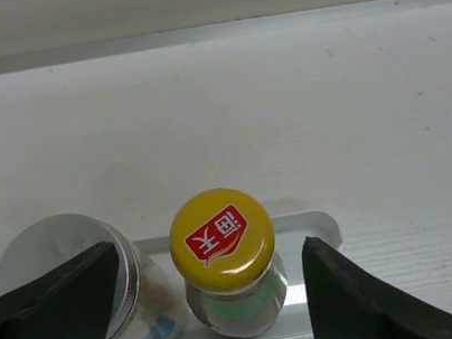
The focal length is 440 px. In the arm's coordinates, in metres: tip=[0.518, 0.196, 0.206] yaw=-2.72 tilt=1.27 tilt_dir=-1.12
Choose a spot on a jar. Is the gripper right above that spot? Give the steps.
Jar: pixel (227, 262)
Where the gripper would land: (208, 249)
Error right in the picture ≈ 0.008 m
Error up in the picture ≈ -0.007 m
Picture right, in the arm's axes = (cos(yaw), sin(yaw)) = (cos(-2.72), sin(-2.72)) = (-0.912, -0.409)
Picture up, in the arm's axes = (-sin(yaw), cos(yaw)) = (0.409, -0.912)
Move = error right × picture right + error up × picture up = 0.008 × (-0.912, -0.409) + (-0.007) × (0.409, -0.912) = (-0.010, 0.003) m
Goal = tip + move = (0.518, 0.196) + (-0.010, 0.003) = (0.508, 0.199) m
Length of the move = √((-0.010)² + 0.003²) = 0.010 m
Lined up (within 0.02 m)? 0.010 < 0.02, so yes
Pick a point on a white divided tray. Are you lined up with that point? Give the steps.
White divided tray: pixel (294, 227)
Where the gripper would land: (208, 249)
Error right in the picture ≈ 0.041 m
Error up in the picture ≈ 0.063 m
Picture right, in the arm's axes = (cos(yaw), sin(yaw)) = (cos(-2.72), sin(-2.72)) = (-0.912, -0.409)
Picture up, in the arm's axes = (-sin(yaw), cos(yaw)) = (0.409, -0.912)
Move = error right × picture right + error up × picture up = 0.041 × (-0.912, -0.409) + 0.063 × (0.409, -0.912) = (-0.012, -0.074) m
Goal = tip + move = (0.518, 0.196) + (-0.012, -0.074) = (0.506, 0.122) m
Length of the move = √((-0.012)² + (-0.074)²) = 0.075 m
Lined up (within 0.02 m)? 0.075 ≥ 0.02, so no
